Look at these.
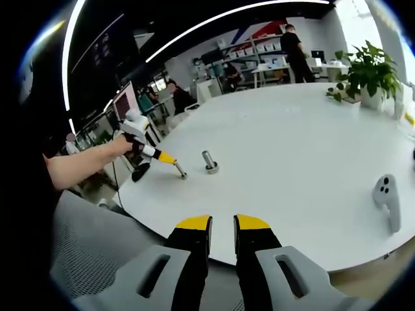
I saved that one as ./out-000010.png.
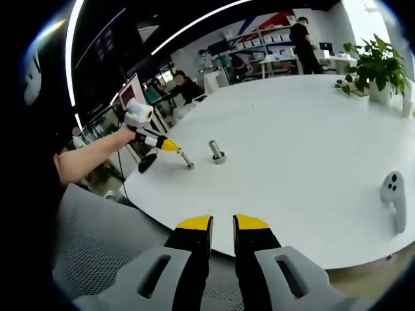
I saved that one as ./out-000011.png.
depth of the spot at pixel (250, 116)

53.3 cm.

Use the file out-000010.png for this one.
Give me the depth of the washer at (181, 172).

41.2 cm or so.

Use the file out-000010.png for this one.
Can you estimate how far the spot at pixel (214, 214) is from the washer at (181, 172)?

18.7 cm

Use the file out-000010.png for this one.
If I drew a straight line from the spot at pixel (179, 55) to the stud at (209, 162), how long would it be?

Roughly 609.0 cm in a straight line.

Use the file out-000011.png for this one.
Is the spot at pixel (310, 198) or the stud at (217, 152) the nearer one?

Should be the spot at pixel (310, 198).

